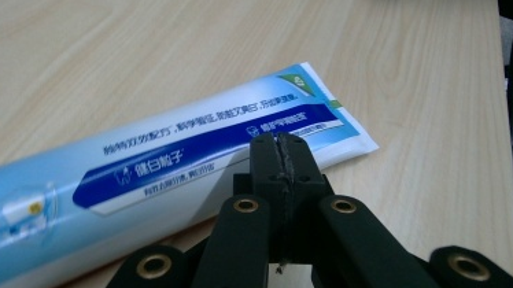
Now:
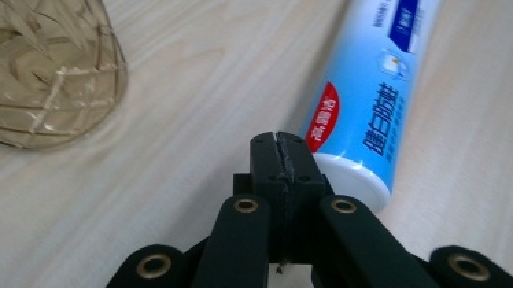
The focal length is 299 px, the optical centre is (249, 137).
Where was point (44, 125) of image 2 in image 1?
out of view
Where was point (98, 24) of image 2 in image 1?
out of view
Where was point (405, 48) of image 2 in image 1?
moved
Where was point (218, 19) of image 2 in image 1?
out of view
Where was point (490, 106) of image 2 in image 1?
hidden
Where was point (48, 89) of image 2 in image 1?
out of view
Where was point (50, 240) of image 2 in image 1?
out of view
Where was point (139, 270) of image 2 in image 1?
on the gripper
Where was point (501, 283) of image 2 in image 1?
on the gripper
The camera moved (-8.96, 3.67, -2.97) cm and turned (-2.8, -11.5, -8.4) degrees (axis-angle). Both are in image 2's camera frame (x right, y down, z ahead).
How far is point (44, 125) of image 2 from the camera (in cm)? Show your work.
Same point in image 1: out of view, so can't triangulate
Depth by eye ≈ 11.7 cm
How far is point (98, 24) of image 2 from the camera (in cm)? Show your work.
Same point in image 1: out of view, so can't triangulate
Depth by eye ≈ 11.4 cm
